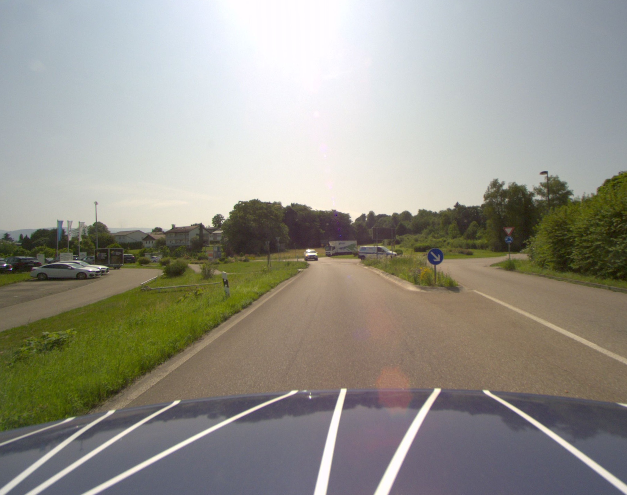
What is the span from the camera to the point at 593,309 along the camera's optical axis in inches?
265

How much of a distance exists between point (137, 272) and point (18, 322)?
65.3 feet

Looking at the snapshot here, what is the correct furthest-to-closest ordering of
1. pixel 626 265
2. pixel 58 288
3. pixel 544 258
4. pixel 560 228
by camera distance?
1. pixel 58 288
2. pixel 544 258
3. pixel 560 228
4. pixel 626 265

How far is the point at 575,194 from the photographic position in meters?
58.1

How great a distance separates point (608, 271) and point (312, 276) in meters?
13.8

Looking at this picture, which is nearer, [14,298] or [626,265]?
[626,265]

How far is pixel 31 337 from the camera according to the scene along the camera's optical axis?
10963 millimetres

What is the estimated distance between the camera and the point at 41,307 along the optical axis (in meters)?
16.5

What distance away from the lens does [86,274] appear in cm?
2705

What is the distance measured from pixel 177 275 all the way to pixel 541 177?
34.3 meters

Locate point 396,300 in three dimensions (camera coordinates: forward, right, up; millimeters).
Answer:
(8525, 2686, -1691)

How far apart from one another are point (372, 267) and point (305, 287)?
9.42m

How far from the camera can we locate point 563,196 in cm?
5993

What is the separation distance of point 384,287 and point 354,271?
903 centimetres

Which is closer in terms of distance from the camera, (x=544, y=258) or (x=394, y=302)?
(x=394, y=302)

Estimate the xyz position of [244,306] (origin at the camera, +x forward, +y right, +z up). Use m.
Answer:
(8.10, -1.88, -1.67)

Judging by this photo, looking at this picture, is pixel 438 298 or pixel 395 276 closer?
pixel 438 298

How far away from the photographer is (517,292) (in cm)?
949

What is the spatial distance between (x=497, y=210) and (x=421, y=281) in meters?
69.0

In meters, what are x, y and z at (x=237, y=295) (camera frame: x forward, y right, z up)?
(9.50, -2.42, -1.59)

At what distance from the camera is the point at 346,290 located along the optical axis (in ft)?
37.3

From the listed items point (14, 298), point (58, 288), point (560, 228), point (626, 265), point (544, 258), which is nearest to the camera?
point (626, 265)

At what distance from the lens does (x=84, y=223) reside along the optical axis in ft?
187
